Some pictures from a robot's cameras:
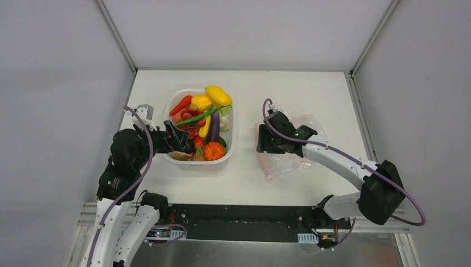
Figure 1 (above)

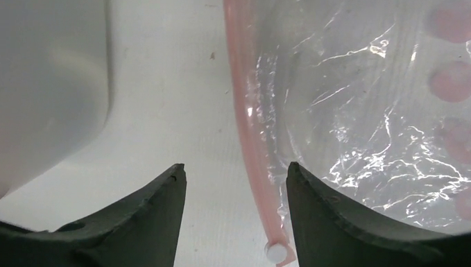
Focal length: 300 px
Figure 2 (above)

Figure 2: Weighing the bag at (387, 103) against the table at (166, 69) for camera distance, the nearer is the bag.
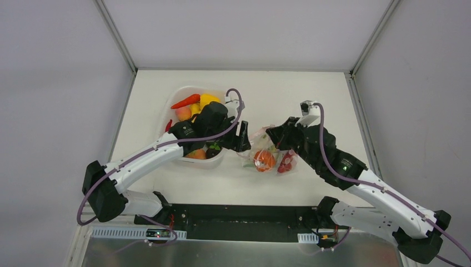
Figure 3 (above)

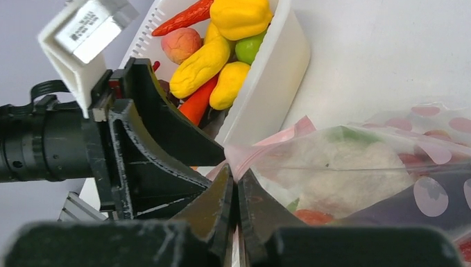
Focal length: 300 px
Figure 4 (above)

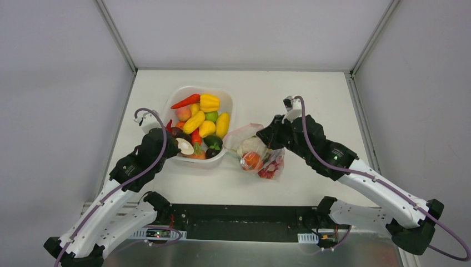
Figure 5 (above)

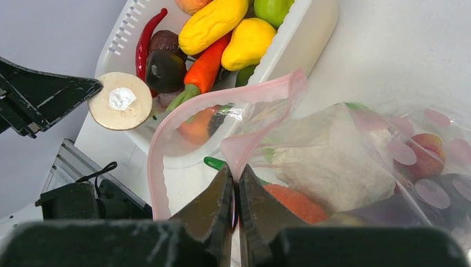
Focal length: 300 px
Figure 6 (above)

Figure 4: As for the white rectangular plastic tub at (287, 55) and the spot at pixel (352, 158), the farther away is the white rectangular plastic tub at (287, 55).
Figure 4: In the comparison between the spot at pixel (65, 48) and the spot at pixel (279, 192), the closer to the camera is the spot at pixel (65, 48).
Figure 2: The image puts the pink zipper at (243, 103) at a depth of 24 centimetres.
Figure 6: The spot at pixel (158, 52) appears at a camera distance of 42 centimetres.
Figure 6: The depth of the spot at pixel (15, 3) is 54 centimetres.
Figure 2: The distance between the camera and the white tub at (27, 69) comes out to 17 centimetres.
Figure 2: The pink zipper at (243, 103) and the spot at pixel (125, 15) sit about 12 centimetres from each other.
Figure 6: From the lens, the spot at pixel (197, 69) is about 42 centimetres away.
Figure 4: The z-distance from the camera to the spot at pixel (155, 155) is 19 centimetres.
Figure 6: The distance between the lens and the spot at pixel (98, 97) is 36 centimetres.
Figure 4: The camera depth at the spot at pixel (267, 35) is 34 centimetres.
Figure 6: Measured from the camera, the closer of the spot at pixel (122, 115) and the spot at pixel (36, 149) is the spot at pixel (122, 115).
